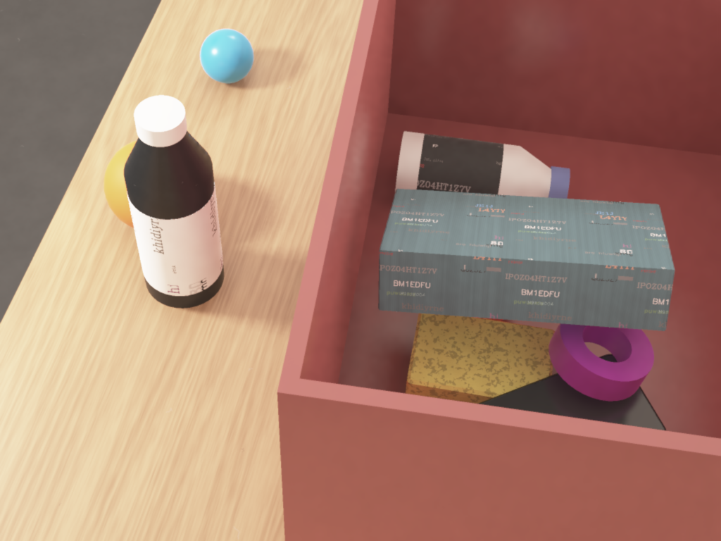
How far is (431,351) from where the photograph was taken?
0.730 meters

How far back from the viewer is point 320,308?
561mm

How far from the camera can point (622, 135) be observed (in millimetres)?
889

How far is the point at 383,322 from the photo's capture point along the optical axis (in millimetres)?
787

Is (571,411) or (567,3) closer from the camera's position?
(571,411)

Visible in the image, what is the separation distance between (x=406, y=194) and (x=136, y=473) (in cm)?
24.5

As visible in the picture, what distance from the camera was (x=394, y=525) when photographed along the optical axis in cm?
59.2

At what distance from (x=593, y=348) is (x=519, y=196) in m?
0.127

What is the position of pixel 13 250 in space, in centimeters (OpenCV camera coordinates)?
(-48.9, -2.8, 160.4)

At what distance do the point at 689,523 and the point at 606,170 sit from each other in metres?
0.390

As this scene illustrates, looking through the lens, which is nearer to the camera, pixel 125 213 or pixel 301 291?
pixel 301 291

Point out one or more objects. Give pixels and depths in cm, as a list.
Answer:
- sponge (475,357): 72.8 cm

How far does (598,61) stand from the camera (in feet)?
2.735

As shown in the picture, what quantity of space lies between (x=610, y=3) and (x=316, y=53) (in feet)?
0.864

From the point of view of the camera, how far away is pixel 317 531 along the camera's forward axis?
2.009ft

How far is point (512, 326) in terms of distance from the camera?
0.744 m

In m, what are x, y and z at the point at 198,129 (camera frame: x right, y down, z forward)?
(-0.127, -0.110, 0.894)

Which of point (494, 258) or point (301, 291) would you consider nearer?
point (301, 291)
